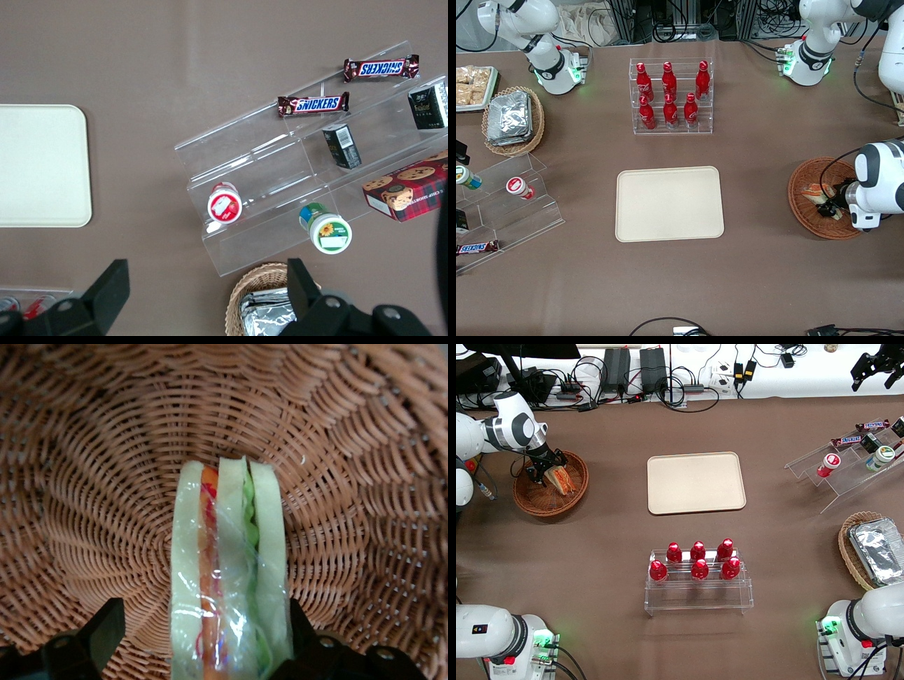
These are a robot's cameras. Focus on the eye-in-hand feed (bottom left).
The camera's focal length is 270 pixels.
The sandwich seen at (231, 575) has a depth from the camera of 11.0 cm.
In camera coordinates, the point at (224, 646) has a depth of 10.3 cm.
In this image, the depth of the point at (56, 368) is roughly 12.7 cm.
